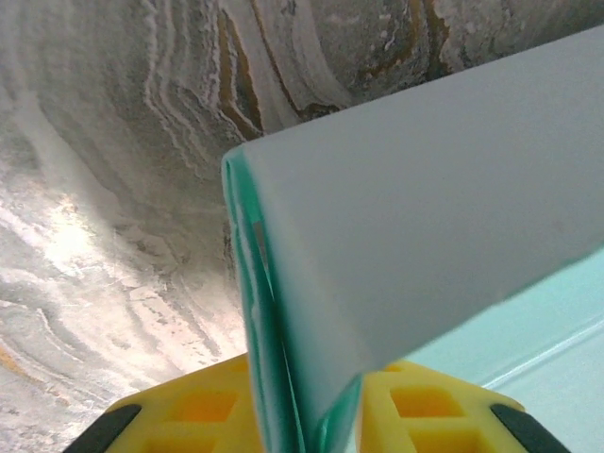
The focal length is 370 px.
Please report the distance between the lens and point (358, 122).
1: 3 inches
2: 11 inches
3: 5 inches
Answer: 1
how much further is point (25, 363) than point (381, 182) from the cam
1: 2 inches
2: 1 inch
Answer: 2
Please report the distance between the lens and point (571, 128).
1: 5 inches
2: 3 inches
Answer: 2
